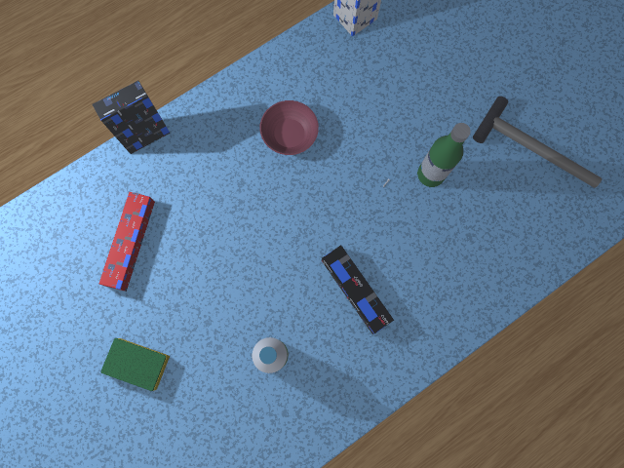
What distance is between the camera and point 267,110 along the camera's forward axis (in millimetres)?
1150

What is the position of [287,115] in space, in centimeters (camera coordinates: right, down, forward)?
(-5.4, -25.8, 117.6)

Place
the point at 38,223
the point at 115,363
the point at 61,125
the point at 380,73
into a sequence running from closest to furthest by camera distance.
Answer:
1. the point at 115,363
2. the point at 38,223
3. the point at 380,73
4. the point at 61,125

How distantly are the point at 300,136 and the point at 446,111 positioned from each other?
0.326m

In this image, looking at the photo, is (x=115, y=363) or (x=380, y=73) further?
(x=380, y=73)

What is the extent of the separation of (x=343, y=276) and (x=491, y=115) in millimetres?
478

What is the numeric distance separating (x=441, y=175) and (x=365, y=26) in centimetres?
41.0

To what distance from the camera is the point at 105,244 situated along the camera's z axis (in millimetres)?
1119

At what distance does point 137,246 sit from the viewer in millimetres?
1101

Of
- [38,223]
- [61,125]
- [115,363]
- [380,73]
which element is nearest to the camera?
[115,363]

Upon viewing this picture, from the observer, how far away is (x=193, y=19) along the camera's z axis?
2097mm

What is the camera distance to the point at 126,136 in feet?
3.572

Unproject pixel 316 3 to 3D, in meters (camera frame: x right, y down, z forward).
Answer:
(0.017, -0.905, 2.119)

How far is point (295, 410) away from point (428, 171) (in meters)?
0.542

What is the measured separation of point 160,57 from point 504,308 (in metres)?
1.595

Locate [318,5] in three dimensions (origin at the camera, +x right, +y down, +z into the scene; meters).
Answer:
(0.025, -0.896, 2.117)

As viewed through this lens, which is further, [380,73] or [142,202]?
[380,73]

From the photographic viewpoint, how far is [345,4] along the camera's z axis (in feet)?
3.796

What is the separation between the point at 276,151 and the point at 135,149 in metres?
0.304

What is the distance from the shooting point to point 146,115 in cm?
106.0

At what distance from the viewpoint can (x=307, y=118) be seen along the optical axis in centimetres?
116.6

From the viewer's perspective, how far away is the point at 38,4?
2101 millimetres
